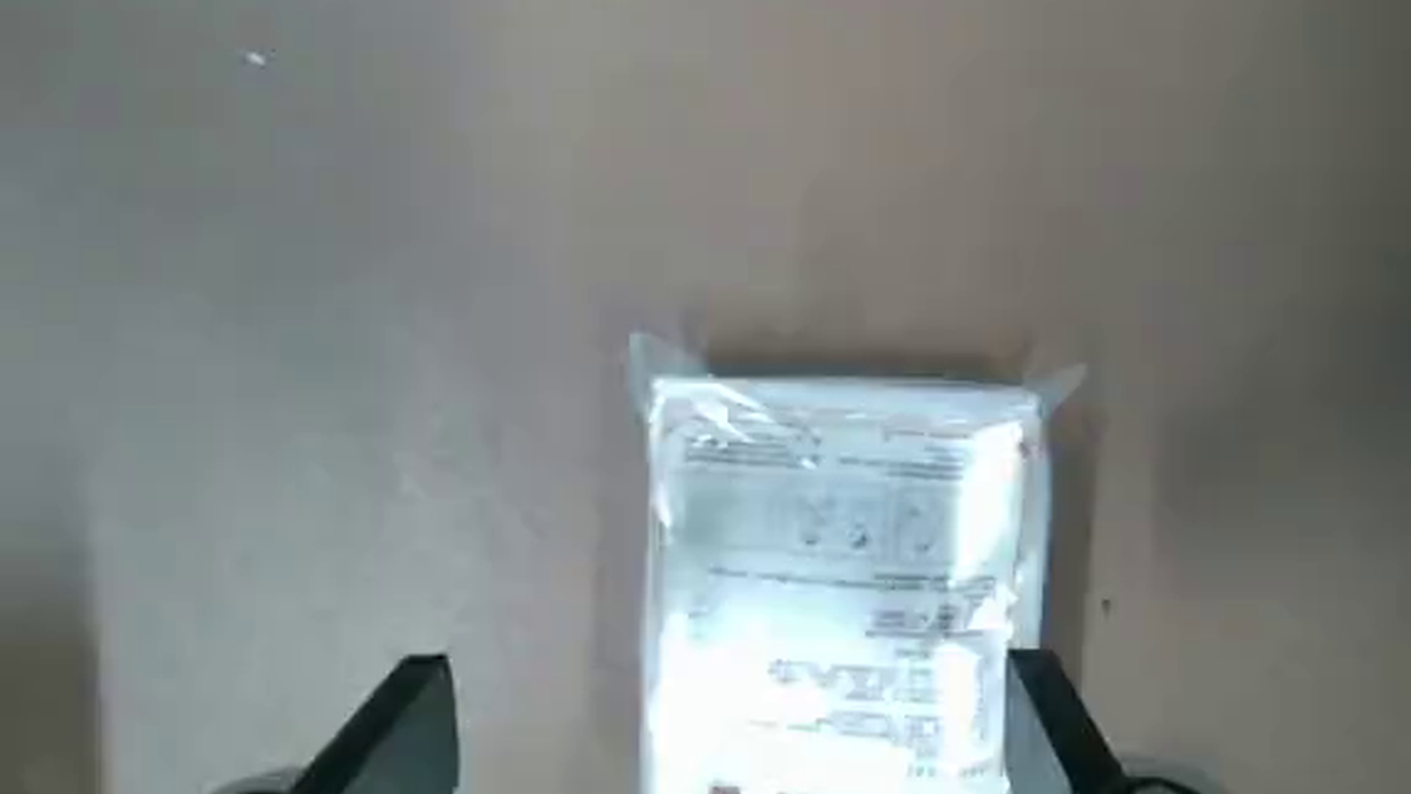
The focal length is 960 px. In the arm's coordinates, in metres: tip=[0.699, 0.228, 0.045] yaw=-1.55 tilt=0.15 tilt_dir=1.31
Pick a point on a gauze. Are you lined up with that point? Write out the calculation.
Gauze: at (837, 573)
Spot straight below the gripper: (764, 606)
Gap right in the image ~ 0.014 m
Gap up in the image ~ 0.007 m
Image right, in the arm's axes = (cos(yaw), sin(yaw)) = (cos(-1.55), sin(-1.55)) = (0.021, -1.000)
Image up, in the arm's axes = (-sin(yaw), cos(yaw)) = (1.000, 0.021)
Move = gap right * image right + gap up * image up = 0.014 * (0.021, -1.000) + 0.007 * (1.000, 0.021) = (0.007, -0.014) m
Goal = tip + move = (0.699, 0.228) + (0.007, -0.014) = (0.706, 0.214) m
Length of the move = sqrt(0.007**2 + (-0.014)**2) = 0.016 m
Lined up (within 0.02 m)? 0.016 < 0.02, so yes
